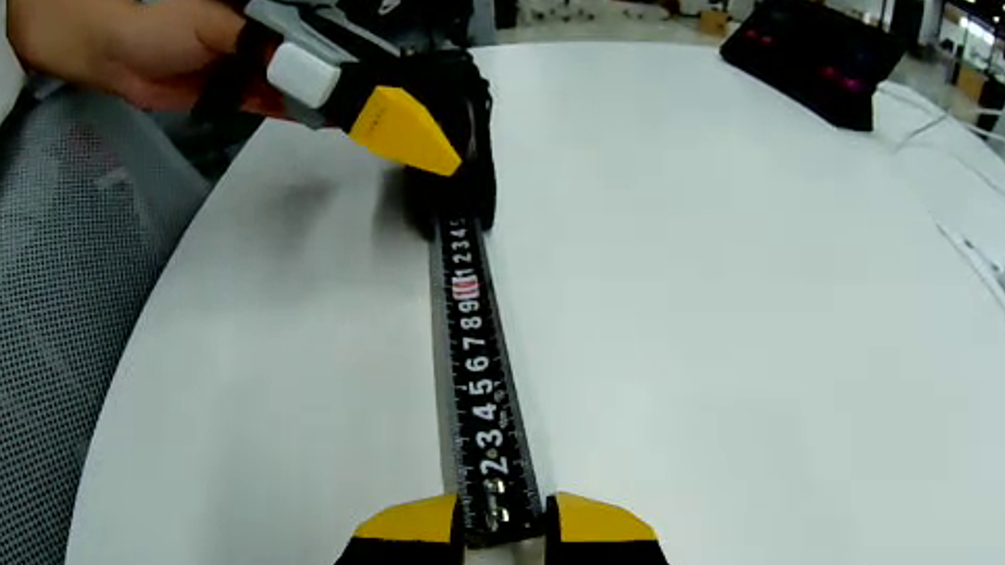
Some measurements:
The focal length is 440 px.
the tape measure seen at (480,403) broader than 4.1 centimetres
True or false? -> False.
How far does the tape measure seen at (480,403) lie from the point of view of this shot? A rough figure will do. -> 14 centimetres.
